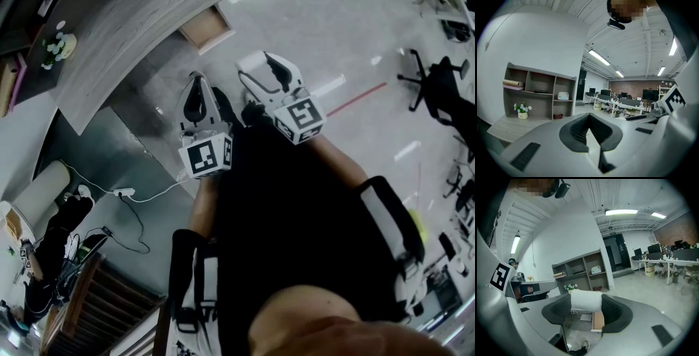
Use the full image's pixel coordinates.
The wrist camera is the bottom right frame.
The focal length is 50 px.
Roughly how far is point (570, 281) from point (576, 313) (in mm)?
652

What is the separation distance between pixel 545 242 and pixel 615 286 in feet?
8.917

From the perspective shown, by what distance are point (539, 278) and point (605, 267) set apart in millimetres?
1668

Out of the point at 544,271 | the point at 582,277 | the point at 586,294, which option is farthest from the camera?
the point at 544,271

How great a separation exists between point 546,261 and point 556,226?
2.651 ft

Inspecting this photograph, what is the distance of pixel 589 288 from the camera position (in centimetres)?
84.9

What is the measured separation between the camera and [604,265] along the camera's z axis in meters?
0.679

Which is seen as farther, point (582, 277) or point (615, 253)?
point (615, 253)

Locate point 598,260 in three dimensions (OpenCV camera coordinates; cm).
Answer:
(16.6, -12.5, 75.8)

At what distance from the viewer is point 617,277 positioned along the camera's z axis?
9.160 feet

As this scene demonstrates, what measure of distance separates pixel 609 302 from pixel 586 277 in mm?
778

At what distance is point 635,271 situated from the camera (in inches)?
101.04

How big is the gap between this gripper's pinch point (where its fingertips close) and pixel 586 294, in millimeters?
11

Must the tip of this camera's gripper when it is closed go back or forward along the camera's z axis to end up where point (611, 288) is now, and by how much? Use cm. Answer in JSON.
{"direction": "forward", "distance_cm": 58.4}

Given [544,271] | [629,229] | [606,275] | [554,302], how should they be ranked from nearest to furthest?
[554,302] → [606,275] → [544,271] → [629,229]

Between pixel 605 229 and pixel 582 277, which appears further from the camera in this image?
pixel 605 229

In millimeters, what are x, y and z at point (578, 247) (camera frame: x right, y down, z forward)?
(-149, -342, 797)

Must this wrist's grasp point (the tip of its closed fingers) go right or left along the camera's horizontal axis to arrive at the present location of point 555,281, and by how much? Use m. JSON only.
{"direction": "left", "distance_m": 0.093}

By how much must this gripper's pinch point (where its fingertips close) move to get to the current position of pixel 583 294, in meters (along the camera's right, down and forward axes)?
(-0.002, -0.002, -0.010)

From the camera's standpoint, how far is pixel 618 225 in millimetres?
1824

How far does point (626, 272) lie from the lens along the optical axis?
2.680 meters

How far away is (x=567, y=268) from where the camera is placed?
0.786 metres

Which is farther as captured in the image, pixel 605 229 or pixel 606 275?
pixel 605 229

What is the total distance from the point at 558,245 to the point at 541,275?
957 mm

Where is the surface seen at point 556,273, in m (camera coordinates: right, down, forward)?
(-0.526, 0.079, 0.797)

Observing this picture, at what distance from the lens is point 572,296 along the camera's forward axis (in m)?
0.096

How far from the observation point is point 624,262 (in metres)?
3.157
